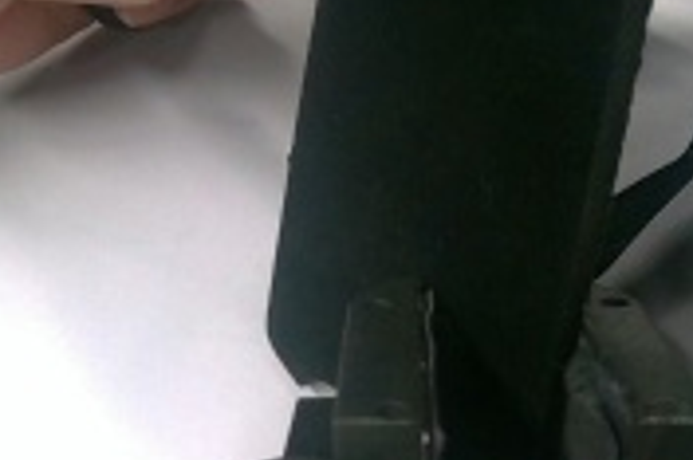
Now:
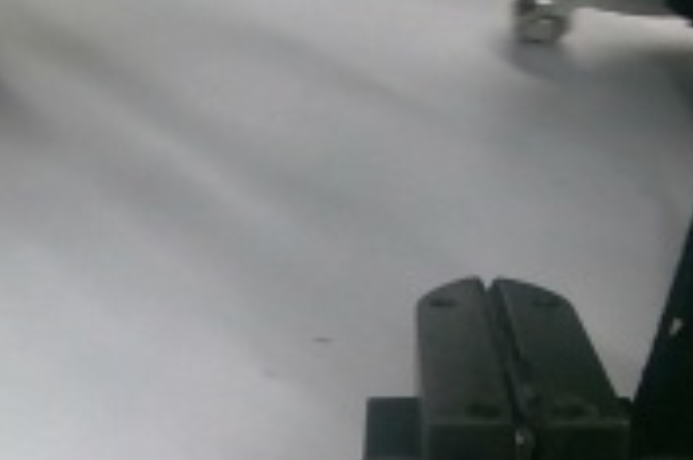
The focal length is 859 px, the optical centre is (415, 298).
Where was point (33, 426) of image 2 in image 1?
[259, 382]
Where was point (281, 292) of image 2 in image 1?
hidden
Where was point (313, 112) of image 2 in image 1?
hidden
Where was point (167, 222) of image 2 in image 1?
hidden
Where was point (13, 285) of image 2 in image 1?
[261, 263]
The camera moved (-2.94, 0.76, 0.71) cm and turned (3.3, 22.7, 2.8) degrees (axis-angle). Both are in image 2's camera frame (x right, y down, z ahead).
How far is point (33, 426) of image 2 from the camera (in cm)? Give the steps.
Same point in image 1: (259, 382)
Lens distortion: small
With the camera's turn undone = (259, 382) rotated by (-3.3, -22.7, -2.8) degrees = (-139, 470)
Parallax in x = -139 - 33 = -172 px
Pixels from centre = -139 - 415 = -554 px
Depth = (focal length * move right - pixels from centre * move ahead) / parallax = (859 * (-2.94) - (-554) * 0.71) / (-172) = (-2525.46 - (-393.34)) / (-172) = -2132.12 / (-172) = 12.4 cm
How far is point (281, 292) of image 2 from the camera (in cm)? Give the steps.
Same point in image 1: hidden, so can't triangulate
Depth by eye ≈ 13.9 cm
